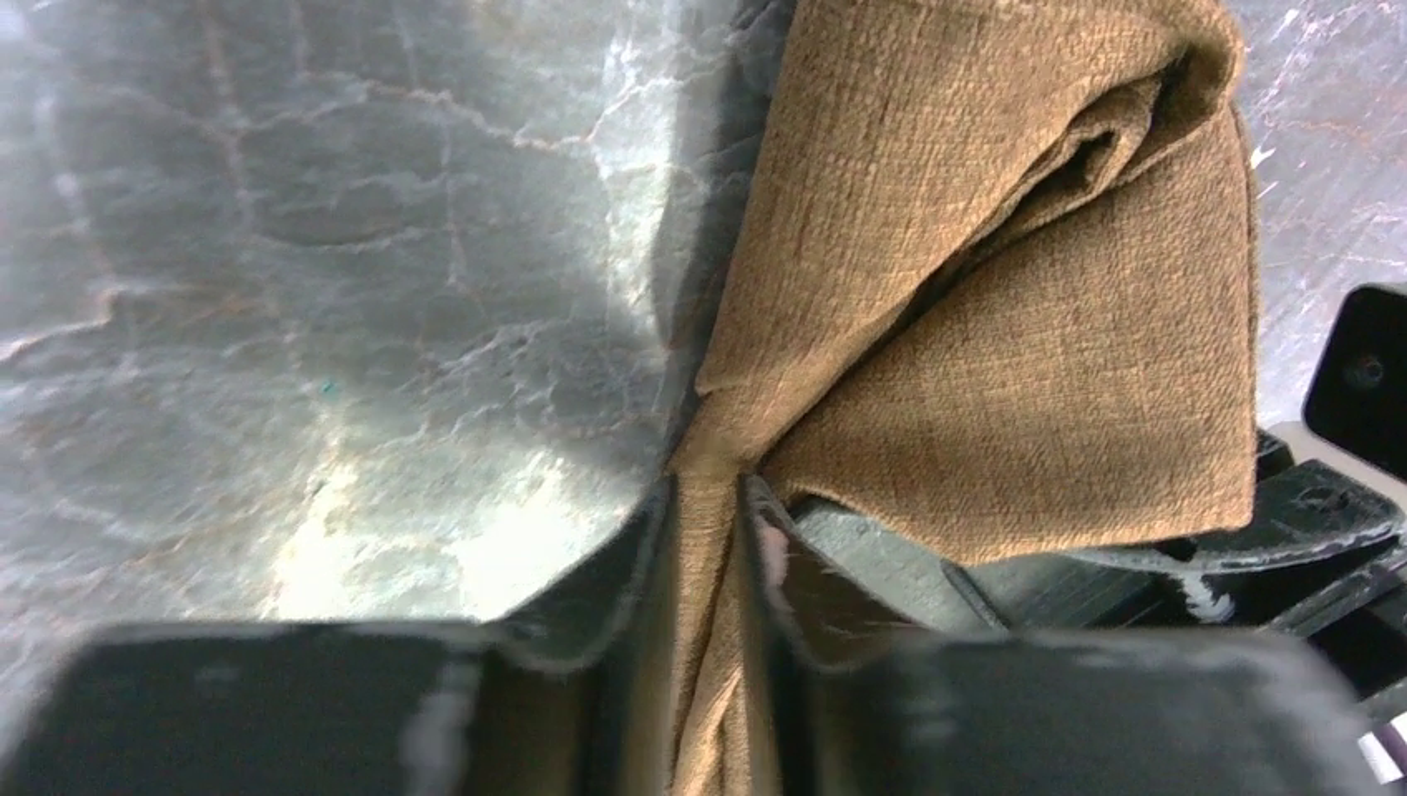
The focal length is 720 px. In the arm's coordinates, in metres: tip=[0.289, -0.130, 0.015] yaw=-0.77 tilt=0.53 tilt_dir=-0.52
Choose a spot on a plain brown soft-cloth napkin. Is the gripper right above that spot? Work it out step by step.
Plain brown soft-cloth napkin: pixel (1004, 169)
Going straight down, the gripper lands at: (705, 489)
Offset right in the image ~ 0.039 m
Offset up in the image ~ 0.069 m
Image right, in the arm's axes = (cos(yaw), sin(yaw)) = (cos(-0.77), sin(-0.77)) = (0.718, -0.696)
Image up, in the arm's axes = (-sin(yaw), cos(yaw)) = (0.696, 0.718)
Move = offset right * image right + offset up * image up = 0.039 * (0.718, -0.696) + 0.069 * (0.696, 0.718) = (0.076, 0.022) m
Target = tip + move = (0.289, -0.130) + (0.076, 0.022) = (0.365, -0.108) m
Distance to move = sqrt(0.076**2 + 0.022**2) = 0.079 m
Lined up (within 0.02 m)? 0.079 >= 0.02, so no
